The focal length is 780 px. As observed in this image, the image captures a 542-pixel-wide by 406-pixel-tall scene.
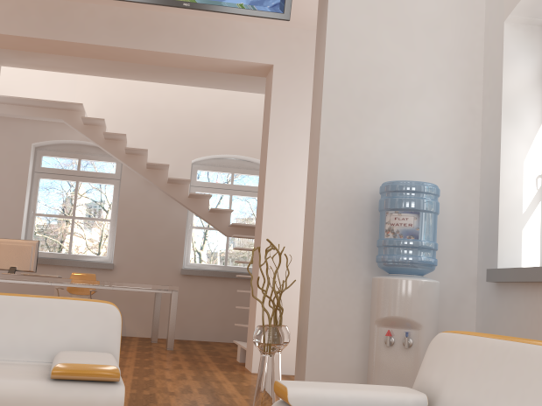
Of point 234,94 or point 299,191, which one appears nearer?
point 299,191

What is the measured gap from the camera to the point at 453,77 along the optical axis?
531 centimetres

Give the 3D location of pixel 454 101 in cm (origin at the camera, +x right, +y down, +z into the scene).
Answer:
(126, -69, 529)

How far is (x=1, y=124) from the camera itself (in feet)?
36.2

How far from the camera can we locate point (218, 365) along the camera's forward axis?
7816 millimetres

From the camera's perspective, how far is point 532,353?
2415mm

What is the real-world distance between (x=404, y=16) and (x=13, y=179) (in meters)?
7.36

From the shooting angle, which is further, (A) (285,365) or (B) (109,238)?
(B) (109,238)

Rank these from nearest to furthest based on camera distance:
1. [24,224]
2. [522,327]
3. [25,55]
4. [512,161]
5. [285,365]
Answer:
[522,327]
[512,161]
[285,365]
[25,55]
[24,224]

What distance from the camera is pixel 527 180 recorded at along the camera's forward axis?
498 cm

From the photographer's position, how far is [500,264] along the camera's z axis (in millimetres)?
4895

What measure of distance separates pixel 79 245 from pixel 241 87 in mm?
4661

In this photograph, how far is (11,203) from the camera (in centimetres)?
1095

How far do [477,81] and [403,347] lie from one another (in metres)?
1.94

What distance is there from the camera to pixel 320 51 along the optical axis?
5.33m

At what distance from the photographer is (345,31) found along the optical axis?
17.1 ft

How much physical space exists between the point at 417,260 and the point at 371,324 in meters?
0.49

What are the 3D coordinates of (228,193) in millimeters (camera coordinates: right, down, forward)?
(-651, -141, 11778)

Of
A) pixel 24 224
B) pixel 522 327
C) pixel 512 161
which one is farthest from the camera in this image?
pixel 24 224

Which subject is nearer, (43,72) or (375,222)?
(375,222)

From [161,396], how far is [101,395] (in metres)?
2.35

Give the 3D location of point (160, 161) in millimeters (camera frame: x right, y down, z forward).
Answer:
(-1615, -610, 11338)

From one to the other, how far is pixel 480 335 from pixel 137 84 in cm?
926
